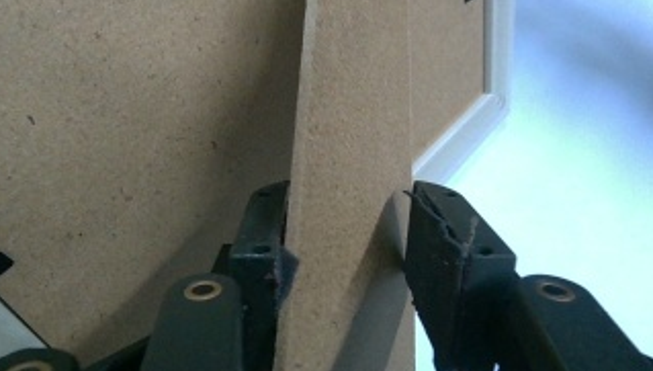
Which is closer: the spot at pixel <547, 11>, the stand near <353, 214>?
Options: the stand near <353, 214> | the spot at pixel <547, 11>
the stand near <353, 214>
Who's farther from the camera here, the spot at pixel <164, 146> or the spot at pixel <172, 335>?
Options: the spot at pixel <164, 146> | the spot at pixel <172, 335>
the spot at pixel <164, 146>
Based on this photo, what's the distance between the stand near <353, 214> and the spot at pixel <547, 11>?
Options: 73 cm | 31 cm | 48 cm
31 cm
For my depth test, please say which of the spot at pixel <482, 126> and the spot at pixel <598, 93> is the farther object.
Options: the spot at pixel <482, 126> | the spot at pixel <598, 93>
the spot at pixel <598, 93>
Does the spot at pixel <168, 312> sit beyond the 5 cm mark from the camera?
Options: Yes | No
Yes
Taking depth into account, what's the distance between the spot at pixel <598, 93> and the spot at pixel <172, 335>?
Options: 51 cm | 13 cm | 32 cm | 20 cm
32 cm
Tell me the distance from the viewpoint to the spot at pixel <418, 279>.
Options: 9 cm | 5 cm
9 cm
